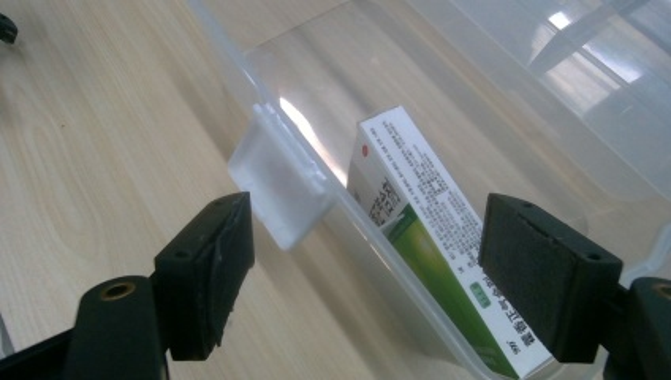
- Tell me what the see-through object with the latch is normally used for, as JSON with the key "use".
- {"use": "storing and carrying things"}
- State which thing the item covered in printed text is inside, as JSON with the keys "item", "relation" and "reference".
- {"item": "green-and-white box", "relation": "in", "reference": "clear plastic container"}
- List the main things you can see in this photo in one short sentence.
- A clear plastic container with a white latch, a green-and-white printed box, black gripper fingers and a light wood-look surface are in view.
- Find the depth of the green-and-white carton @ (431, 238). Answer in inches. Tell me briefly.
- 6.4 in from the camera.
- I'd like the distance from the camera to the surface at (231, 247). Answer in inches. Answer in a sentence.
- That's 3.3 in.
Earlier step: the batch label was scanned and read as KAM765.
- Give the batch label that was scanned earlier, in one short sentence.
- The scanned batch label was KAM765.
